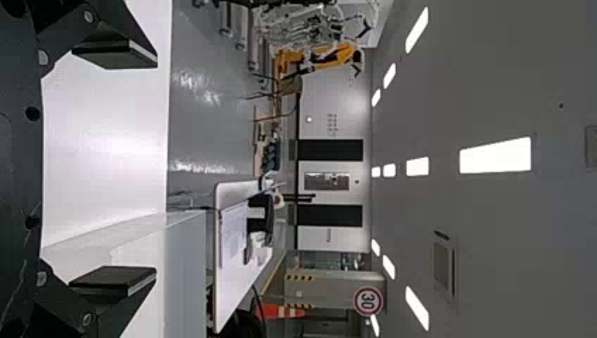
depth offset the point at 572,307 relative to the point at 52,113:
1.53 m
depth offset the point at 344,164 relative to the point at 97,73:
8.63 m
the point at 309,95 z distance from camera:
8.80 m
